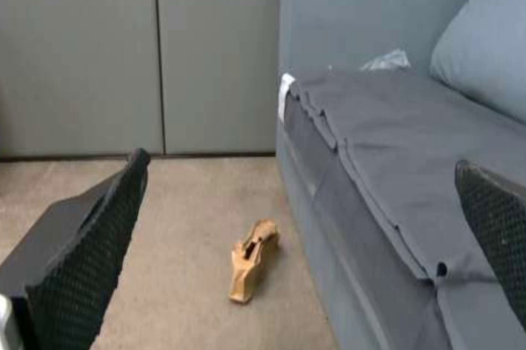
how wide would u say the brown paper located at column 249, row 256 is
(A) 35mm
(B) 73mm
(B)
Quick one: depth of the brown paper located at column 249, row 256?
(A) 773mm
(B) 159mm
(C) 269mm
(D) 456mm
(A)
